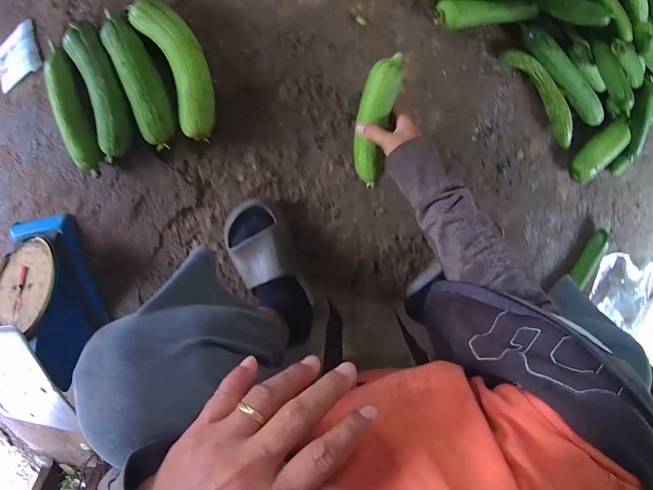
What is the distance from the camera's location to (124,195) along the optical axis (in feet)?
1.63

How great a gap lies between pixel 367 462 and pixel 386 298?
497mm

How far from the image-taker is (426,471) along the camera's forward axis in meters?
0.17

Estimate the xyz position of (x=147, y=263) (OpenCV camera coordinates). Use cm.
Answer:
(-33.4, 3.1, 56.4)

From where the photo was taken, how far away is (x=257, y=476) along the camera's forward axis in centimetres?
12.8

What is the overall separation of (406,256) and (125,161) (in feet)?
1.76

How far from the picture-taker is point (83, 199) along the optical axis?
1.584 ft

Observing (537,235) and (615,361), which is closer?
(615,361)

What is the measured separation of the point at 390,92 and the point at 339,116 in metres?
0.11

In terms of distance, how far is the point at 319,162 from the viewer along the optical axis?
0.54 m

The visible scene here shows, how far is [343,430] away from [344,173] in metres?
0.45

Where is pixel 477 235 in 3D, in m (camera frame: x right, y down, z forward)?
(0.174, -0.012, 0.362)

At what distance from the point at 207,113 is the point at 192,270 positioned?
23.8cm

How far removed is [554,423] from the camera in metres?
0.15

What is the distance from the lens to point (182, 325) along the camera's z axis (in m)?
0.23

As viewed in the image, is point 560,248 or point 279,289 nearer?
point 279,289

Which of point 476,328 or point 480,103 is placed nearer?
point 476,328

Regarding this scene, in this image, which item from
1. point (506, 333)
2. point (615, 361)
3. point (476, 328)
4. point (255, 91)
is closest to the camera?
point (615, 361)

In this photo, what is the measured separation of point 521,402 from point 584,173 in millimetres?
623

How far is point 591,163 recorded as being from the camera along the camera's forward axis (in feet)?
1.80

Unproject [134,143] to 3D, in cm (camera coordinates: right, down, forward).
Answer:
(-29.7, -16.1, 44.6)

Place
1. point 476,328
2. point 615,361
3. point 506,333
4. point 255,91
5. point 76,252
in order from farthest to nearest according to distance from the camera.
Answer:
point 76,252 → point 255,91 → point 476,328 → point 506,333 → point 615,361

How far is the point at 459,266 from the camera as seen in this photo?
372mm
